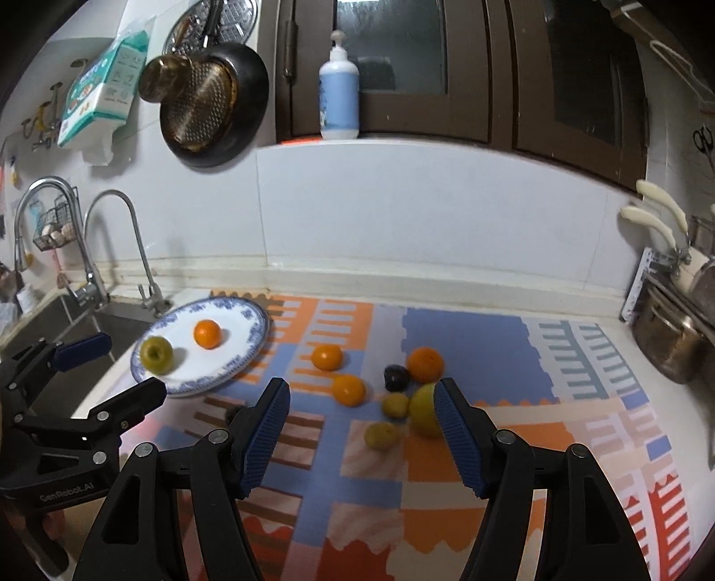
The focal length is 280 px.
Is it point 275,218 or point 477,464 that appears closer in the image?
point 477,464

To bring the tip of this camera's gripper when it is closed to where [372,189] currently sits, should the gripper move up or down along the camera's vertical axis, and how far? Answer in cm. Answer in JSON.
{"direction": "up", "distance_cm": 20.6}

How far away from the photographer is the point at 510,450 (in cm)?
6.5

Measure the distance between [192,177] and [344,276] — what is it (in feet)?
1.09

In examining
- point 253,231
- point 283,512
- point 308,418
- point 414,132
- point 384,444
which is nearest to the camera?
point 283,512

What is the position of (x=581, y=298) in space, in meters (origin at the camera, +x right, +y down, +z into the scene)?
(0.402, -0.016, 0.386)

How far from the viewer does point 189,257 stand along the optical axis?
475 mm

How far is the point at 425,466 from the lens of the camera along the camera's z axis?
0.670 ft

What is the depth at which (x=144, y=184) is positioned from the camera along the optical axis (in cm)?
39.4

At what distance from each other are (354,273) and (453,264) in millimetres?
158

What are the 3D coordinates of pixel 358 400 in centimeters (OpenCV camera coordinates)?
(-0.3, 8.9, 25.4)

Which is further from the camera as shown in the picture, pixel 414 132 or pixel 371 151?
pixel 414 132

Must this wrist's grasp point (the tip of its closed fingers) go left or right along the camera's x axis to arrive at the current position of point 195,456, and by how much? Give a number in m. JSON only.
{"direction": "left", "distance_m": 0.049}

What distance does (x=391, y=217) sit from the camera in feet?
1.28

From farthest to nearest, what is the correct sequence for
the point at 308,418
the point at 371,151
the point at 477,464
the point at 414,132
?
1. the point at 414,132
2. the point at 371,151
3. the point at 308,418
4. the point at 477,464

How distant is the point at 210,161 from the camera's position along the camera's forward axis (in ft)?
1.16

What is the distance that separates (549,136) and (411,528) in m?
0.57

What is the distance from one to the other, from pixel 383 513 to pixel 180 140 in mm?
548

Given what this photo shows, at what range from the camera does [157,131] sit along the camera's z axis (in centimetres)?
33.2

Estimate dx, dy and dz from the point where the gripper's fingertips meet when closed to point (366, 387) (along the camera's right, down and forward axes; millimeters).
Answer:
(4, 49, 157)

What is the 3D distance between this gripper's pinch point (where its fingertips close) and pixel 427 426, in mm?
122

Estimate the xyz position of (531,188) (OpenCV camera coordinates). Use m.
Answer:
(0.254, -0.178, 0.328)

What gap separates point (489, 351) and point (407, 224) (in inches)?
8.50

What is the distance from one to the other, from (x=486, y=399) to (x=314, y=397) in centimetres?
18.4

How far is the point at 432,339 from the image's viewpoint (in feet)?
1.16

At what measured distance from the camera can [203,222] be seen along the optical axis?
43.0cm
